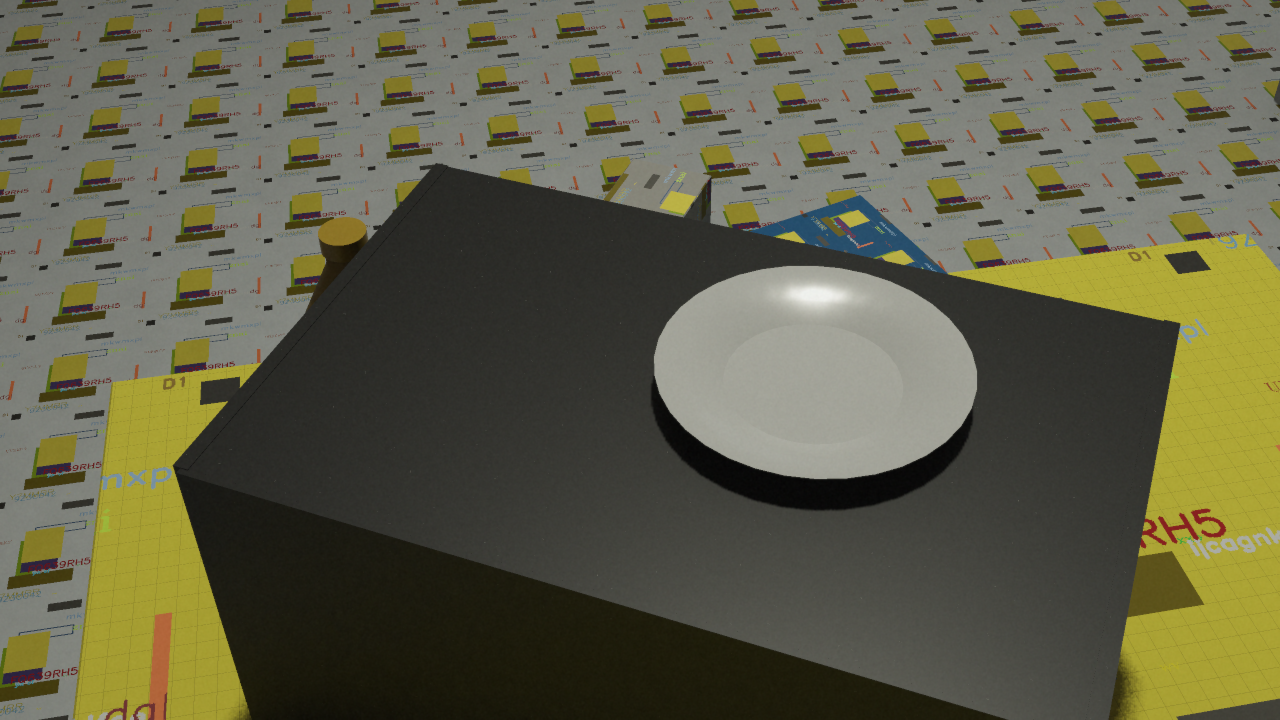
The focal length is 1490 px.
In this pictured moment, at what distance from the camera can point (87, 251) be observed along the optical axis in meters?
2.47

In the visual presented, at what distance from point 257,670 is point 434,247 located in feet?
0.86

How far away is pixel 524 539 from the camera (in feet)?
2.32

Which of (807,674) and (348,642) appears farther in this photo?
(348,642)

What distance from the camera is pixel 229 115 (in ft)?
9.14

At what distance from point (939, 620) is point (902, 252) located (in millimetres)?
491

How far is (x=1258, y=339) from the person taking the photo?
1.18 meters

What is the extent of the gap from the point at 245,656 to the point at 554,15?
94.09 inches

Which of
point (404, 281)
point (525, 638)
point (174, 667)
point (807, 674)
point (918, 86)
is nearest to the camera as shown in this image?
point (807, 674)

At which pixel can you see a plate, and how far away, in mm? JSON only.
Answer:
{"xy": [815, 372], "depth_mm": 786}

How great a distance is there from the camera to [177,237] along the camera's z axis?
2499mm

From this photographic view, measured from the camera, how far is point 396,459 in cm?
74.7

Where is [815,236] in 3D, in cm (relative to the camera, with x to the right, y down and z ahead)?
(13.3, -9.3, 112.8)

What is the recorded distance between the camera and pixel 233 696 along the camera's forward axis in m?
0.93

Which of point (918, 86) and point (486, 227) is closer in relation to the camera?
point (486, 227)

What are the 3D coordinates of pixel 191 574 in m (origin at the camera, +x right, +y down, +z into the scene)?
(-0.303, 0.145, 1.009)

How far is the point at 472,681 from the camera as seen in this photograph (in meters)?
0.76

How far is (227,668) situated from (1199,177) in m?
2.12
